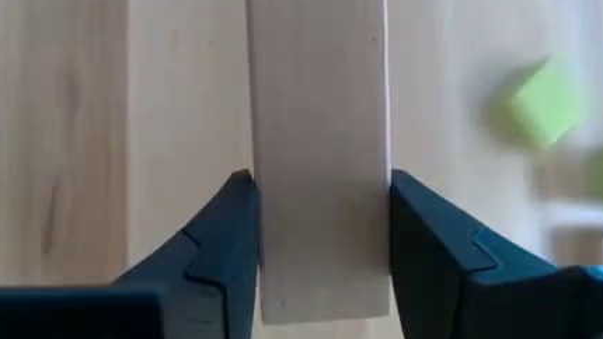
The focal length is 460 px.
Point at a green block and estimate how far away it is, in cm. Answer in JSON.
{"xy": [534, 112], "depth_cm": 19.8}
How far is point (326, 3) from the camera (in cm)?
9.1
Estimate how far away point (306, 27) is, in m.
0.091
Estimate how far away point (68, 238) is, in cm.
14.9
